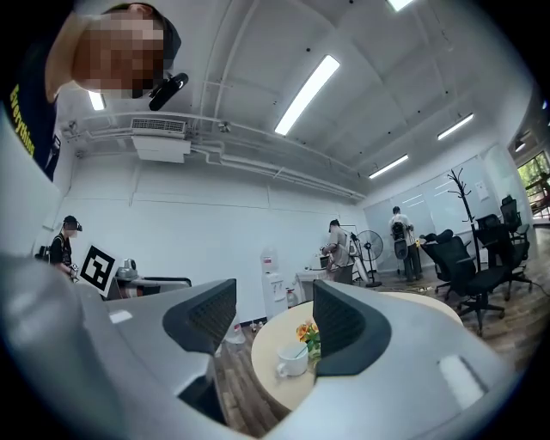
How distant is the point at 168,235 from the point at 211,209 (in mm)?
846

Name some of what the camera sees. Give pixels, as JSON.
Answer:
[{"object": "cup", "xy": [293, 362]}]

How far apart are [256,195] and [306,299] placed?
2.45 meters

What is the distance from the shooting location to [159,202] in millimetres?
1762

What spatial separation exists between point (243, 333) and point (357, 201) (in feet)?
17.91

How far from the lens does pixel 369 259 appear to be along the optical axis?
9.374 ft

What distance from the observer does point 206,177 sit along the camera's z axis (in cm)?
229.4

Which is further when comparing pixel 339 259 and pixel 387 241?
pixel 387 241

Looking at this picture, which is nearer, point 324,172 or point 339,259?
point 339,259

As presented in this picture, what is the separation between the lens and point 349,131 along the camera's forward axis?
105.23 inches

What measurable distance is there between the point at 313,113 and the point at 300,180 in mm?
1508

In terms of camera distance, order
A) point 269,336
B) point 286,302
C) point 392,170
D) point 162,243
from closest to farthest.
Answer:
point 269,336
point 162,243
point 286,302
point 392,170

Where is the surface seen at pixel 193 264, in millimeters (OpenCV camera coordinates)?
(-1269, 733, 1783)

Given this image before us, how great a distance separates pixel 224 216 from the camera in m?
2.25

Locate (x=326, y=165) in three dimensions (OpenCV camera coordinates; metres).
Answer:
(1.445, -1.447, 3.335)

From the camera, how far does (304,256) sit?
2786mm

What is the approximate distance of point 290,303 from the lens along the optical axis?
2037 millimetres

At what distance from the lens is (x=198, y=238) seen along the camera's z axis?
193.3cm
